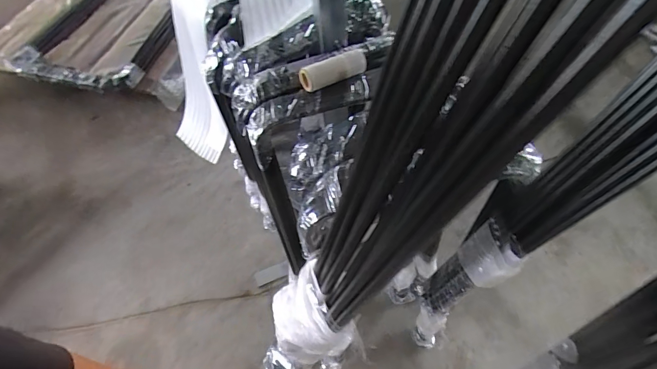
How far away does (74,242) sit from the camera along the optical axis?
1399 millimetres

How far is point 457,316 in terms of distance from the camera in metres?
1.22

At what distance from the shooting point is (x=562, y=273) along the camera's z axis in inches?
50.30

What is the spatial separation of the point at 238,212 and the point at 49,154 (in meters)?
0.92

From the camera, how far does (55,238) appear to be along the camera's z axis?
142.5 cm

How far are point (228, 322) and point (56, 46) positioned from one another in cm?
156.1

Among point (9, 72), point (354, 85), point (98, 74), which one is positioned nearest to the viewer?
point (354, 85)

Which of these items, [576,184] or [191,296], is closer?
[576,184]

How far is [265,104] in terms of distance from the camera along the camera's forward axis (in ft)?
1.88

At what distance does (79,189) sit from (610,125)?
1693 mm

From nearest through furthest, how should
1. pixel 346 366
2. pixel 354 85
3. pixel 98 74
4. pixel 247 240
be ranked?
1. pixel 354 85
2. pixel 346 366
3. pixel 247 240
4. pixel 98 74

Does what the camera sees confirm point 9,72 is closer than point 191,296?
No

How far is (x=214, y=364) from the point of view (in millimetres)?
1141

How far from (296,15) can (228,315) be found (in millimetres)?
984

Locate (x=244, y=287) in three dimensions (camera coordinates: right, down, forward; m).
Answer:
(-0.288, 0.351, 1.252)

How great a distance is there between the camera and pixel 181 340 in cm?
117.6

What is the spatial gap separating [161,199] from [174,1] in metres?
0.84

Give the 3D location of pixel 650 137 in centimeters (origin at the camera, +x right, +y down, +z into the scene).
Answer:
(30.5, -4.5, 34.7)

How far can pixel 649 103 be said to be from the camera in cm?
34.3

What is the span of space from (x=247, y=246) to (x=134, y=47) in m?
1.20

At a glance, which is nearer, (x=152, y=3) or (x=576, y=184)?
(x=576, y=184)

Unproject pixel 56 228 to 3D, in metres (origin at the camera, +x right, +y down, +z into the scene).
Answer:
(-1.067, 0.172, 1.440)

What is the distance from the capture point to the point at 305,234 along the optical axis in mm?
497
